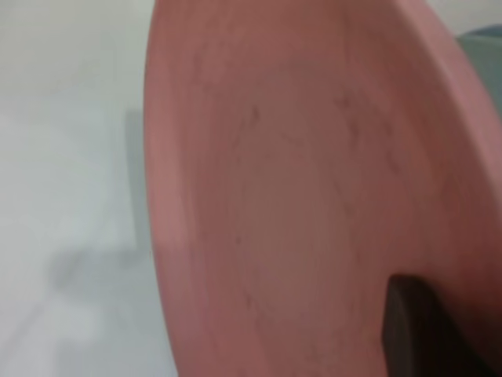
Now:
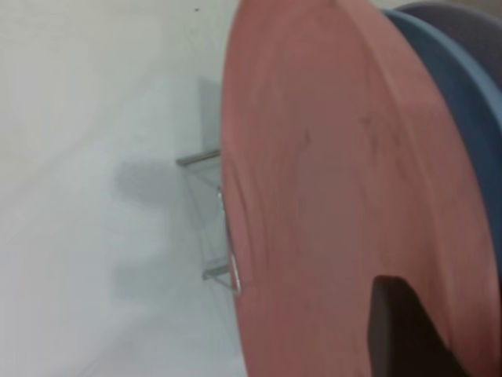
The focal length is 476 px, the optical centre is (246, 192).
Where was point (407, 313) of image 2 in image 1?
on the gripper
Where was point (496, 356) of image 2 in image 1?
on the gripper
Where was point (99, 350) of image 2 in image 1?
out of view
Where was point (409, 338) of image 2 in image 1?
on the gripper
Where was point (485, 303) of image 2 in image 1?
on the gripper
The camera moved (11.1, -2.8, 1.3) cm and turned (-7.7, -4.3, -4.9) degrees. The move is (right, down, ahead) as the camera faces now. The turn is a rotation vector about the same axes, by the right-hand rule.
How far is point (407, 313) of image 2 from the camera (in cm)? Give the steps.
Same point in image 1: it moves with the camera, so can't triangulate
Depth by eye: about 10.3 cm
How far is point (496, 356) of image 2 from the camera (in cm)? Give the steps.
Same point in image 1: it moves with the camera, so can't triangulate
Depth by eye: about 9.9 cm
